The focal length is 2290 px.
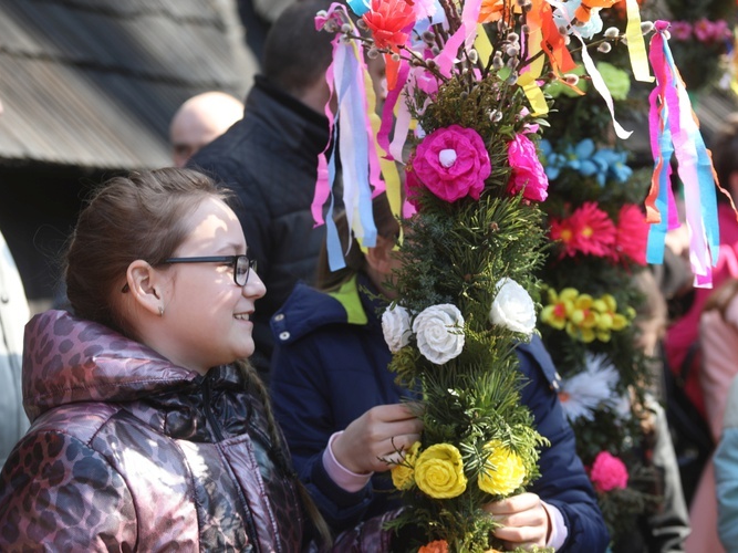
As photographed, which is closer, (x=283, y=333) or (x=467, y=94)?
(x=467, y=94)

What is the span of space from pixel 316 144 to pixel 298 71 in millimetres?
297

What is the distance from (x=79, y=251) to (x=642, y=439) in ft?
12.7

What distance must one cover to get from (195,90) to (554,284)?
5358 millimetres

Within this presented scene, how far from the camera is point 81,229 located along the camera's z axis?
5198 millimetres

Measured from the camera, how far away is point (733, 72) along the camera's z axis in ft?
33.6

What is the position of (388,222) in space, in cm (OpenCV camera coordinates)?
(5, -14, 612)

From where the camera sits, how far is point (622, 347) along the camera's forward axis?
7.98m

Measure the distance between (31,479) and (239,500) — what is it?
22.2 inches

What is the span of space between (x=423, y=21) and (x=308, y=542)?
1306 mm

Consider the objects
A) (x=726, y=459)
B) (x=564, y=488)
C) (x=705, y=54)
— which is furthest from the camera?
(x=705, y=54)

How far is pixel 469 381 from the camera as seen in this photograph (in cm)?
479

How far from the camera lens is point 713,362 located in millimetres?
9798

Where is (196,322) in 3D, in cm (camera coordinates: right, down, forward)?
(-38, 10, 499)

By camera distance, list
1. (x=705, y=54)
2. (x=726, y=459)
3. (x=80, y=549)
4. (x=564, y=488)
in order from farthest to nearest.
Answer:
(x=705, y=54) → (x=726, y=459) → (x=564, y=488) → (x=80, y=549)

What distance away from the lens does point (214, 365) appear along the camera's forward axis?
515cm

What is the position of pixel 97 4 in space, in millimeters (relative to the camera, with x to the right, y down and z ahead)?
(-1480, -1483, 12530)

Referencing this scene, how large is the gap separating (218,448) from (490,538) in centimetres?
61

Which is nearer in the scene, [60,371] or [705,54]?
[60,371]

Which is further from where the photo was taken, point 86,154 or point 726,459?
point 86,154

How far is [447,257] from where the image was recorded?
486cm

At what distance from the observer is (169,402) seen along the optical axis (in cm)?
478

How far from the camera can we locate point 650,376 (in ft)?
26.3
